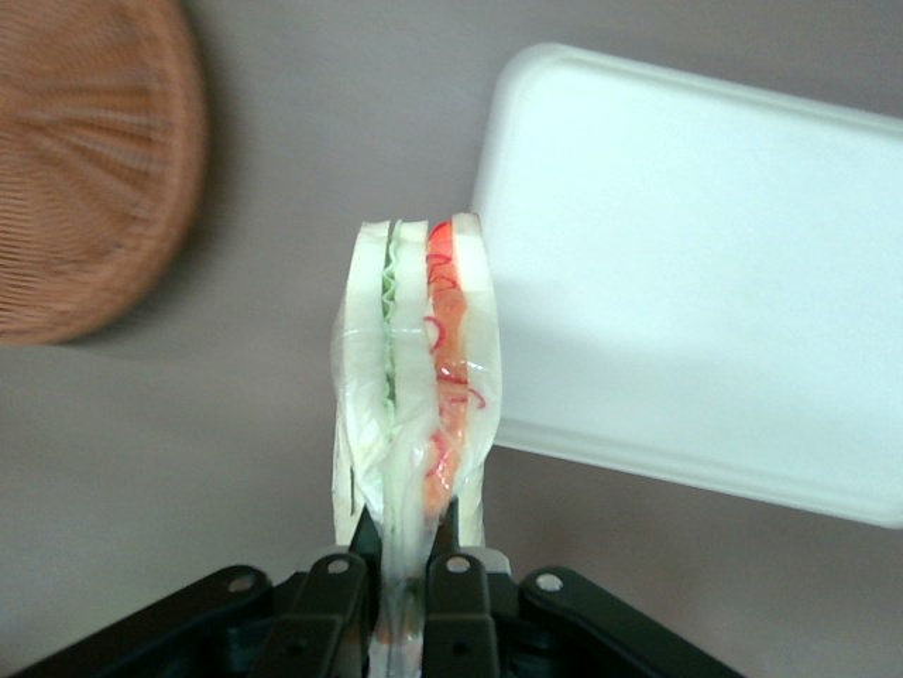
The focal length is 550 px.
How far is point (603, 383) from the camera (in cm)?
39.5
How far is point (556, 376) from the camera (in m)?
0.395
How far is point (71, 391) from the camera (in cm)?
41.5
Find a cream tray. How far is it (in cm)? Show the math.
Pixel: (706, 267)
Edge pixels: (662, 478), (746, 87)
Span in pixels = √((746 − 662)² + (478 − 87)²) = 400 px
Physical span ≈ 27.2 cm
Depth = focal length × physical span ÷ span in pixels = 550 × 27.2 ÷ 400 = 37.4 cm
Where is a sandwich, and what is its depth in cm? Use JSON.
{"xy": [419, 382], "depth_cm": 15.5}
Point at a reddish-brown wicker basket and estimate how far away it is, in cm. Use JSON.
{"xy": [86, 168], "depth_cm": 35.7}
